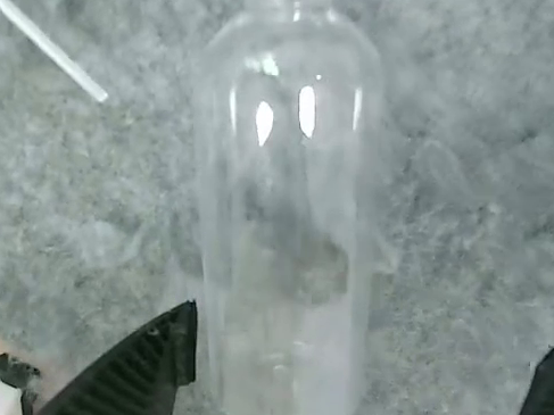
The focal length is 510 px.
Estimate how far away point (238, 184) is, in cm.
14.4
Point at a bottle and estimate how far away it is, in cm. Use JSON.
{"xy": [288, 79], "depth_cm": 13.3}
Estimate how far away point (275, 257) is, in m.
0.15
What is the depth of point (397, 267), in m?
0.16
